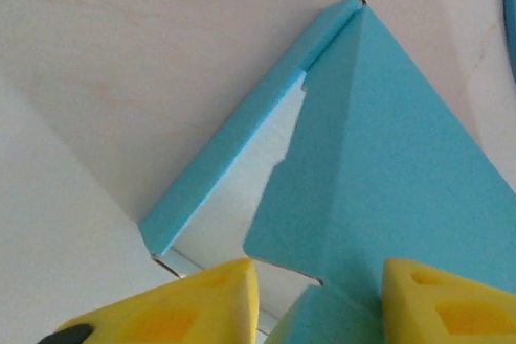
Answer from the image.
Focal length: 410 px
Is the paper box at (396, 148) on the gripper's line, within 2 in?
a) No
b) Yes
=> b)
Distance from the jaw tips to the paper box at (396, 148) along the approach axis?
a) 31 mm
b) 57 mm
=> b)
